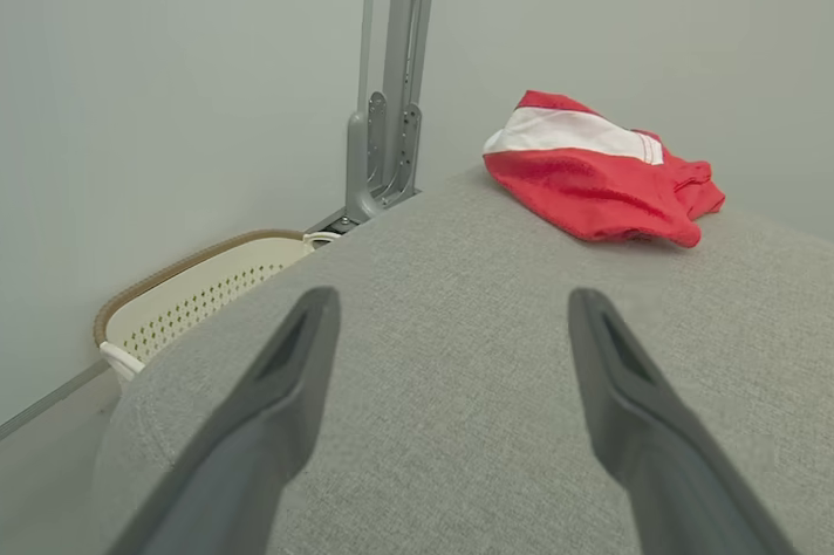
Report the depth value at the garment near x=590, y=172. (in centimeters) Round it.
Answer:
45 cm.
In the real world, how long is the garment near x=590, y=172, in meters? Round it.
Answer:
0.17 m.
